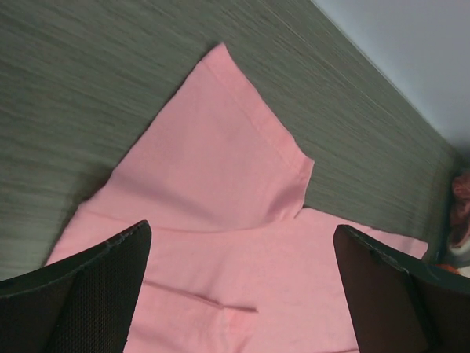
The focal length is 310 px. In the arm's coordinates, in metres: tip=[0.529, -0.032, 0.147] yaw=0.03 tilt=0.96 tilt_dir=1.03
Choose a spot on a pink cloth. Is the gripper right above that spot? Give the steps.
Pink cloth: at (216, 174)
Spot straight below the gripper: (149, 198)
Offset right in the picture ≈ 0.064 m
Offset up in the picture ≈ 0.017 m
Picture right, in the arm's axes = (cos(yaw), sin(yaw)) = (cos(0.03), sin(0.03)) = (1.000, 0.030)
Picture up, in the arm's axes = (-sin(yaw), cos(yaw)) = (-0.030, 1.000)
Move = offset right × picture right + offset up × picture up = 0.064 × (1.000, 0.030) + 0.017 × (-0.030, 1.000) = (0.063, 0.019) m
New position = tip + move = (0.529, -0.032) + (0.063, 0.019) = (0.592, -0.013) m
Length of the move = √(0.063² + 0.019²) = 0.066 m
Lined up (within 0.02 m)? 0.066 ≥ 0.02, so no
